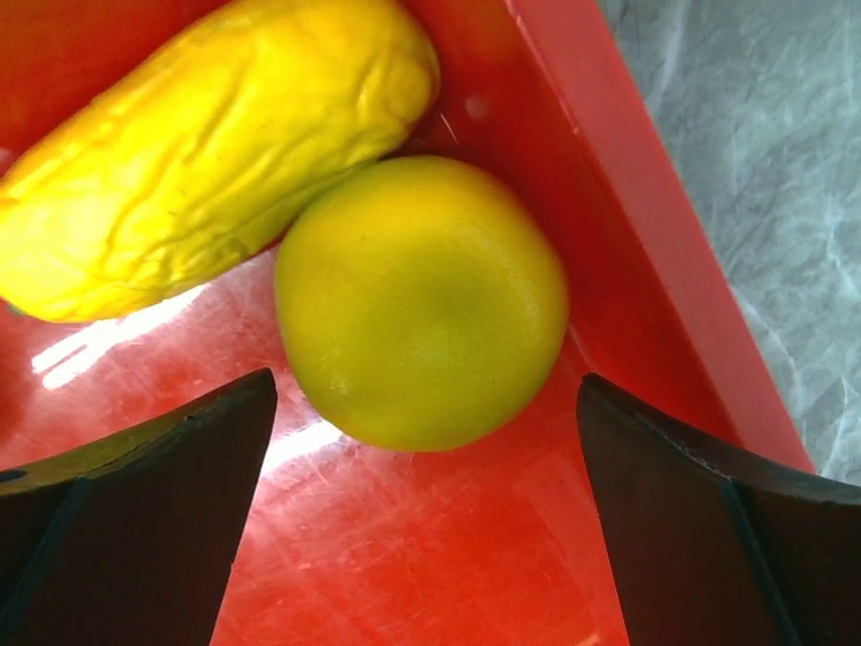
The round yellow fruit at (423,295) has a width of 6.6 cm.
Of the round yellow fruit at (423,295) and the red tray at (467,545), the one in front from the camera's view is the round yellow fruit.
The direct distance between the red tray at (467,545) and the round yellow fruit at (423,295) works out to 12.6 cm.
